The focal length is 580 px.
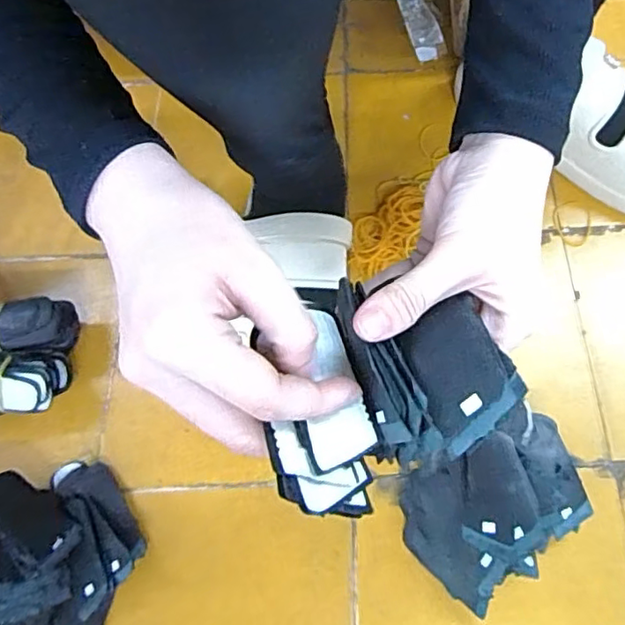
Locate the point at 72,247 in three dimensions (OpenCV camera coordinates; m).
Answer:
(-0.222, -0.066, 0.575)

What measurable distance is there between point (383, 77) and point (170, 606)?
0.500m

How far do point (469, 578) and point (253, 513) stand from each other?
0.169m

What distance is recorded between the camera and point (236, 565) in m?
0.470

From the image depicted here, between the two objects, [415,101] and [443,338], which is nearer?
[443,338]

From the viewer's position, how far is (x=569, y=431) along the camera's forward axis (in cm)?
45.2

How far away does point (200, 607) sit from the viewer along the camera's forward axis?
46.1 cm

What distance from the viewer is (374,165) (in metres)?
0.557

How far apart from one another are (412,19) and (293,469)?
438mm

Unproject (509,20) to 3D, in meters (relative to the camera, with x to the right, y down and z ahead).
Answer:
(0.094, -0.140, 0.249)

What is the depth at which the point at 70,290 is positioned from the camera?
0.551m

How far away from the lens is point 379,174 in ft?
1.812

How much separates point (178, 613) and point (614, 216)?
472mm

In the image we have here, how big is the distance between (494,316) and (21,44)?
25.4cm

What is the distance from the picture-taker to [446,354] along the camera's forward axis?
0.798ft

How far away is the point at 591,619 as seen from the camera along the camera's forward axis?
0.419m

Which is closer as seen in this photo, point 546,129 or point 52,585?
point 546,129

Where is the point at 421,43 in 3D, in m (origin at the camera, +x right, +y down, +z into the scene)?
(0.104, -0.256, 0.509)

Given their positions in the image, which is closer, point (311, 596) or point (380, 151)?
point (311, 596)

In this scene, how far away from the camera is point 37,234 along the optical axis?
1.932 ft

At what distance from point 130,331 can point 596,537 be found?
14.75 inches

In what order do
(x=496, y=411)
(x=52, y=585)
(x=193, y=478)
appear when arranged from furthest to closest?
(x=193, y=478), (x=52, y=585), (x=496, y=411)

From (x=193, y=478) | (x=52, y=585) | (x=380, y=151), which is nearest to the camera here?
(x=52, y=585)
